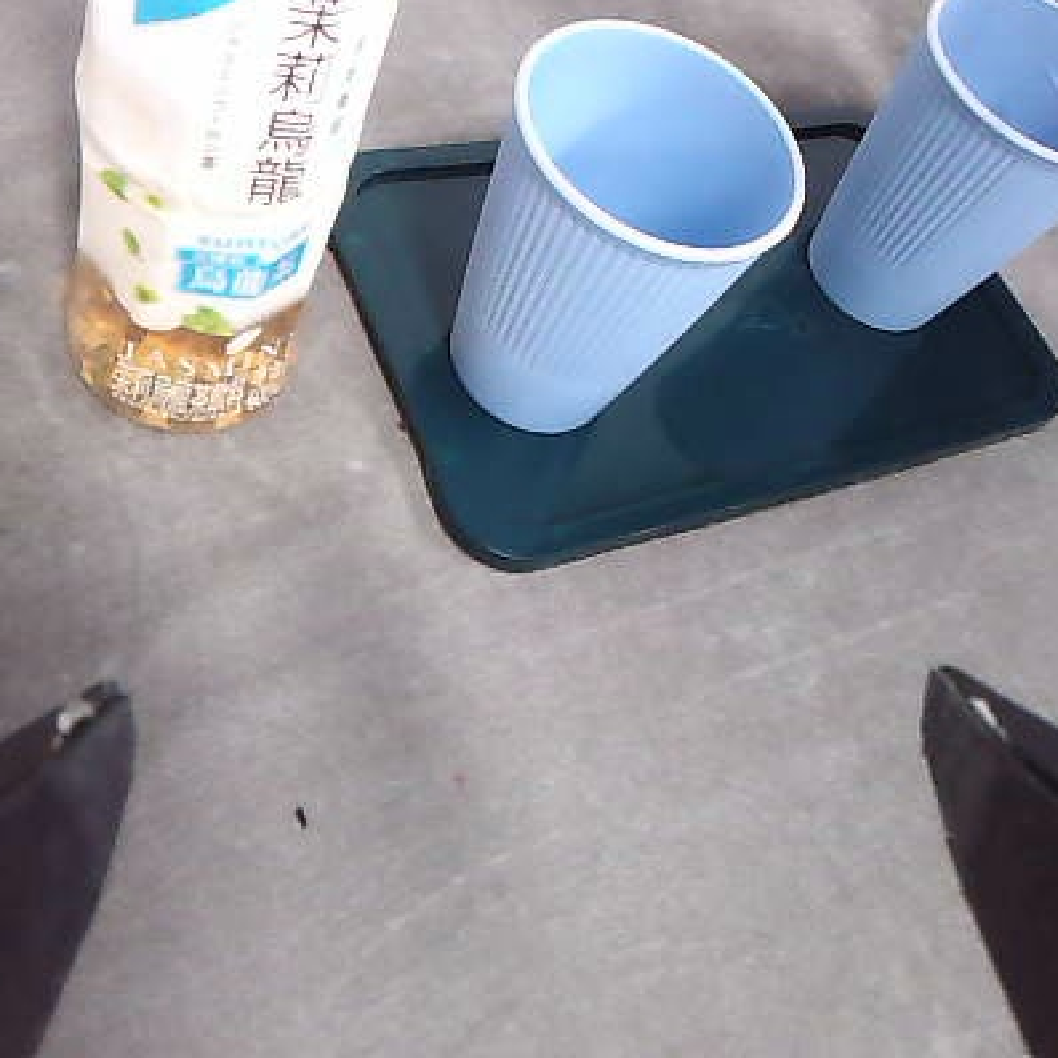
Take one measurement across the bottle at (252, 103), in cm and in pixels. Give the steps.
True span ≈ 6.2 cm
Edge pixels: (75, 90), (364, 112)
Span in the image = √((364 - 75)² + (112 - 90)²) = 290 px
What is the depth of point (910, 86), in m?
0.396
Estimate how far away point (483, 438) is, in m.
0.378
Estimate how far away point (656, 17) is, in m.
0.526
